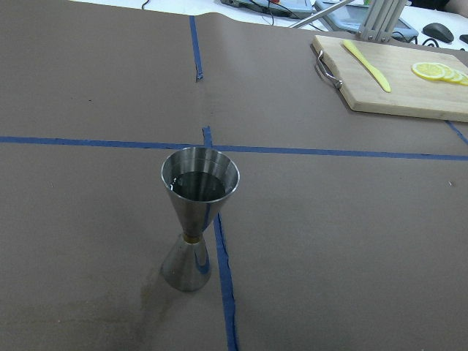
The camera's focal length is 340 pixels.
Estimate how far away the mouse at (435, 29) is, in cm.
114.5
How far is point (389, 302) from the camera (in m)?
0.30
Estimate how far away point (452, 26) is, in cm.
132.1
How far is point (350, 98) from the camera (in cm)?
52.2
